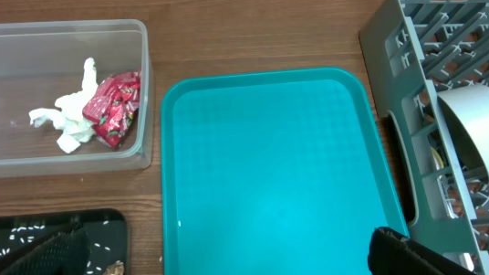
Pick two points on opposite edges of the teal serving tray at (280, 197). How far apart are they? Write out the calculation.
Actual span ≈ 30.2 cm
Edge pixels: (162, 185), (391, 180)
Apparent span = √((391 - 162)² + (185 - 180)²) = 229 px
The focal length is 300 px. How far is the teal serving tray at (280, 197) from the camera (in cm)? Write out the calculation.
Depth = focal length × actual span / apparent span = 300 × 30.2 / 229 = 39.6 cm
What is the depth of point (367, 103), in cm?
43.2
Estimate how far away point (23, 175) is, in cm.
38.9
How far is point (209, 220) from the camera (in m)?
0.38
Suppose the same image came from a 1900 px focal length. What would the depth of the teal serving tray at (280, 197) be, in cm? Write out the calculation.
Depth = focal length × actual span / apparent span = 1900 × 30.2 / 229 = 250.6 cm
